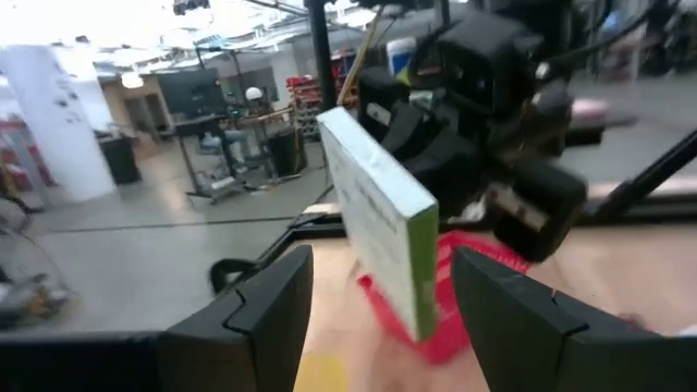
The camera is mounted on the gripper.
**Question:** How far from the camera would you say point (48, 167) is? Roughly is fine.
**Answer:** Point (48, 167) sits about 4.5 meters away.

**Question:** What depth would a depth sensor at the camera report for point (261, 76)? Roughly is fine.
**Answer:** Roughly 4.4 meters from the viewpoint.

**Question:** Has the box located at (380, 228) got more than 0.1 meters of space between it and the camera? Return a boolean.
**Answer:** true

**Question:** In this picture, how far from the camera is point (159, 64)? Roughly is fine.
**Answer:** About 4.5 meters from the camera.

**Question:** What distance separates point (369, 179) from point (261, 76)? Roughly is fine.
**Answer:** Around 4.7 meters.

**Question:** Which of point (290, 354) and point (71, 255) is at the front, depth-wise?
**Answer:** It's point (290, 354).

